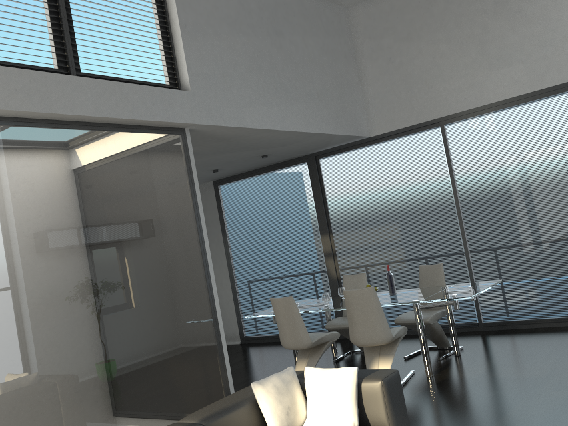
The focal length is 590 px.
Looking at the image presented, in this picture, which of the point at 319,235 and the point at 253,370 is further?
the point at 319,235

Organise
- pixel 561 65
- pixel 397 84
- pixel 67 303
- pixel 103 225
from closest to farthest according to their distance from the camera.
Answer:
pixel 67 303 → pixel 103 225 → pixel 561 65 → pixel 397 84

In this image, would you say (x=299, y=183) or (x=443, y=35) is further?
(x=299, y=183)

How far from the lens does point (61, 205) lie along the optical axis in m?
4.29

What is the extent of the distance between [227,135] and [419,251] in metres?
3.14

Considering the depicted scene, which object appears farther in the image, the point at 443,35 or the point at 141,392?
the point at 443,35

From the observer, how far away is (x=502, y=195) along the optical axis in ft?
23.0

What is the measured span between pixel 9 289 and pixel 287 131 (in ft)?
11.4

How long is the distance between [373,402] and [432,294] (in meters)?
2.73

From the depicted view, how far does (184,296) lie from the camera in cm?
507

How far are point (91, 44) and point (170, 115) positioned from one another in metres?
0.84

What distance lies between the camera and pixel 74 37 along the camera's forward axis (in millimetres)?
4621

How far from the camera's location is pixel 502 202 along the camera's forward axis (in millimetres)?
7020

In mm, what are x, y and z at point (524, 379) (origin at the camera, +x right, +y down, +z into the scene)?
(2049, 1421, 5029)

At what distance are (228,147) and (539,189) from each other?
3616 millimetres

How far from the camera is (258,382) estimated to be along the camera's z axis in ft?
11.4

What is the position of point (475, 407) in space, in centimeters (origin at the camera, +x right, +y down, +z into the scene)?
(148, 150, 457)

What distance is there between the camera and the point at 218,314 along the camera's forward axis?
17.6 ft

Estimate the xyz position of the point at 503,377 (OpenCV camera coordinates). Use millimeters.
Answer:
(1934, 1450, 5195)

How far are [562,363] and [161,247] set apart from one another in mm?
3710

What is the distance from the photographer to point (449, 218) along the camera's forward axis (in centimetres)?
745

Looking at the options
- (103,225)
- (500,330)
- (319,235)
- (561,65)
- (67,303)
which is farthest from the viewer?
(319,235)

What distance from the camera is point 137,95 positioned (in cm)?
483
